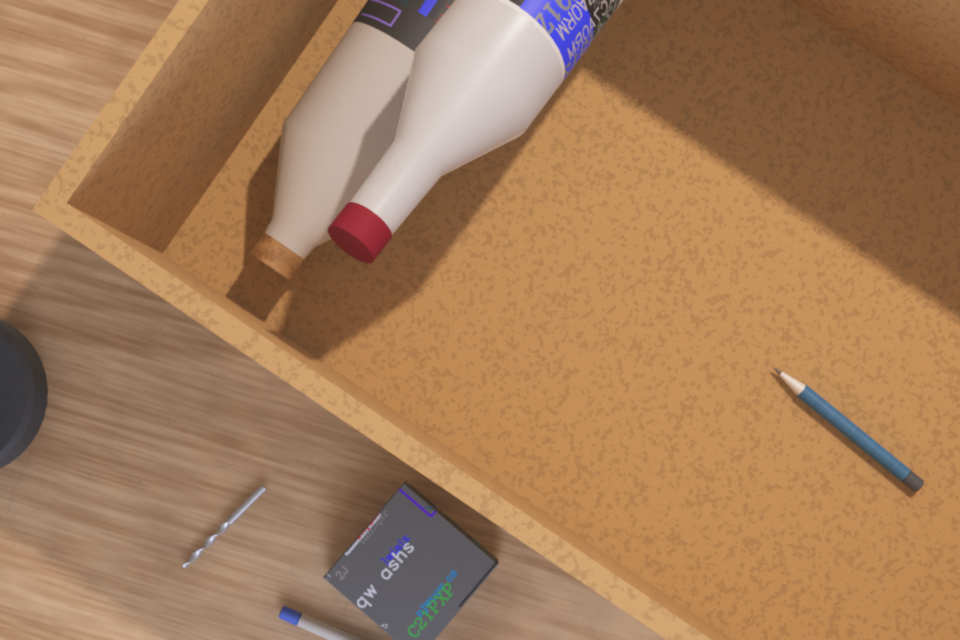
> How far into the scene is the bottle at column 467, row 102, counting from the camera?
74.4 cm
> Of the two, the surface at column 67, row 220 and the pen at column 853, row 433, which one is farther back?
The pen at column 853, row 433
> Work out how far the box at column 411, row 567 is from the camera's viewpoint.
88.2 cm
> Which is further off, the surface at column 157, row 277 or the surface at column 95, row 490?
The surface at column 95, row 490
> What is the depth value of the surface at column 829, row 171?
92.7 cm
